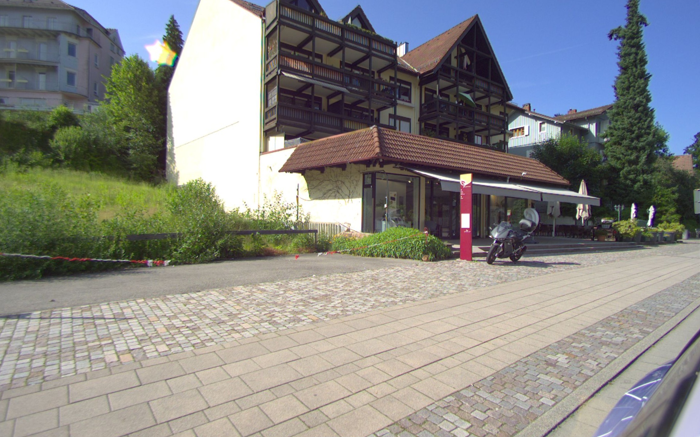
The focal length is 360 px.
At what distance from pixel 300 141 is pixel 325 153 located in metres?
3.72

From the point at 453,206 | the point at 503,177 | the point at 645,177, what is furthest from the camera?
the point at 645,177

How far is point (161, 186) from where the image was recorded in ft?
93.5

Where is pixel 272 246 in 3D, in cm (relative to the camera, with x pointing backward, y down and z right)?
(-1477, 109, -317)

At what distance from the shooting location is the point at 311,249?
13939mm

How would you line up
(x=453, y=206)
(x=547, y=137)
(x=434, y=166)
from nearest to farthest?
(x=434, y=166) < (x=453, y=206) < (x=547, y=137)

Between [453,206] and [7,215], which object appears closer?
[7,215]

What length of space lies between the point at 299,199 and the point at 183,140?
17510 mm

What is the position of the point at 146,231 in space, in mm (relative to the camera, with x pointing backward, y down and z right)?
(-10571, 375, -5976)

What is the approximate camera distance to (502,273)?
8.71 m

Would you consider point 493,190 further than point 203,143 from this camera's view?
No

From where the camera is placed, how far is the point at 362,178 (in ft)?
49.7

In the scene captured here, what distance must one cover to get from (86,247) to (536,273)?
37.0ft

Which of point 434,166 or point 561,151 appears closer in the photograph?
point 434,166

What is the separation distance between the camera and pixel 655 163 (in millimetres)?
36884

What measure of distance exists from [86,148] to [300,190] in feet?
77.0

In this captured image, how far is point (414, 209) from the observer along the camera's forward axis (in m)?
16.4

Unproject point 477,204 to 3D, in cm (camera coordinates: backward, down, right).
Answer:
(-1741, -65, 609)

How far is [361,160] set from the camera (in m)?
14.3

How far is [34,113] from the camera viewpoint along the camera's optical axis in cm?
3119

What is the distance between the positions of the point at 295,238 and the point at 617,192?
110ft

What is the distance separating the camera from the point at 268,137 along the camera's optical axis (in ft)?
69.6

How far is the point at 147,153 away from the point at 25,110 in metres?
12.1
